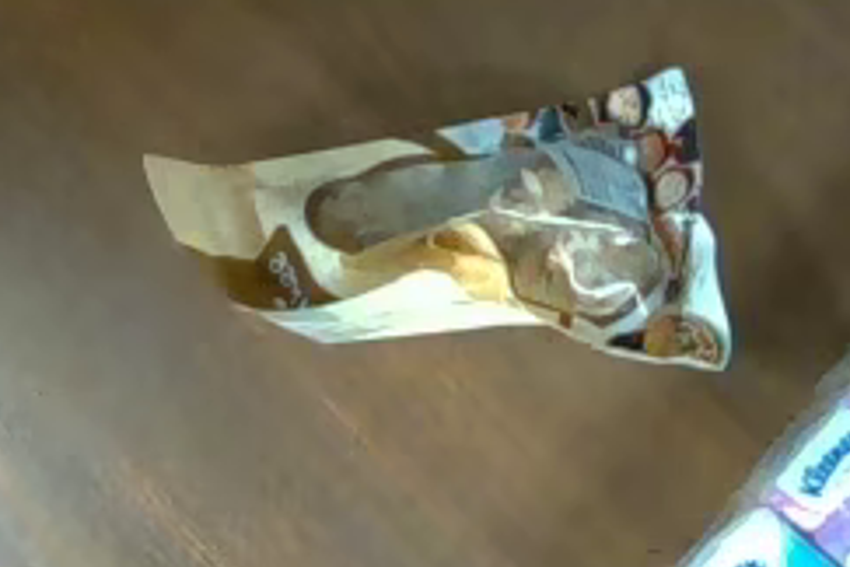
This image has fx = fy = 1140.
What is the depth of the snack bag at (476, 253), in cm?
41.7
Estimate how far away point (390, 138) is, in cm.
47.4
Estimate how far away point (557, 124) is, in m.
0.465
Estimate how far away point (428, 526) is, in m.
0.436
